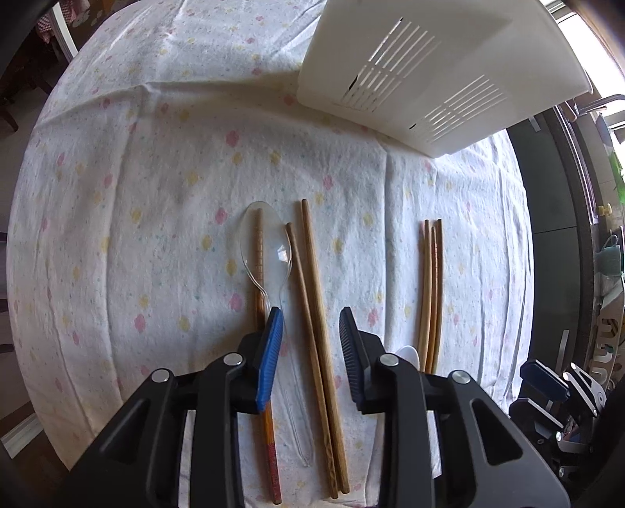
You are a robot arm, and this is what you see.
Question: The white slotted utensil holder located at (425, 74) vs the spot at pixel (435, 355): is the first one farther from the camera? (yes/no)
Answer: no

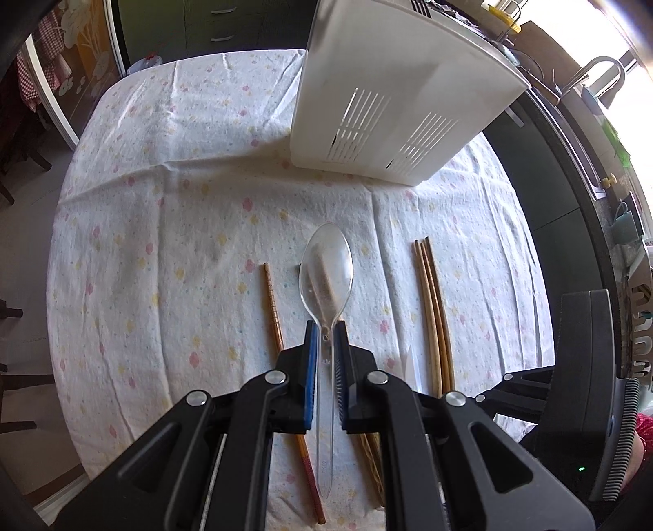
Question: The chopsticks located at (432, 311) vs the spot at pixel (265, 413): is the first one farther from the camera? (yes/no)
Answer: yes

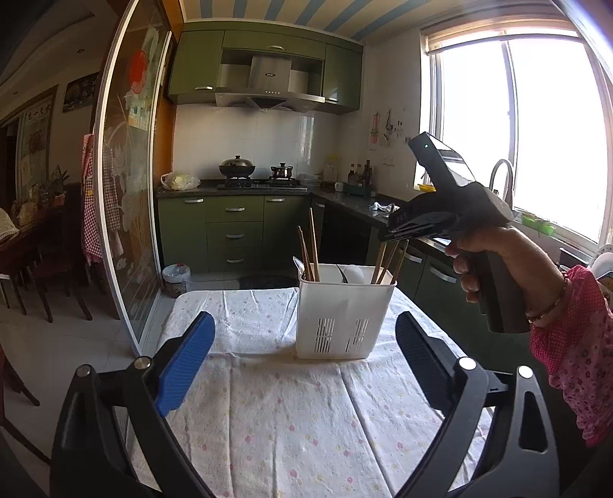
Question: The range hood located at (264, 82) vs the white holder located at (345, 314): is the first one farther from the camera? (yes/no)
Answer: yes

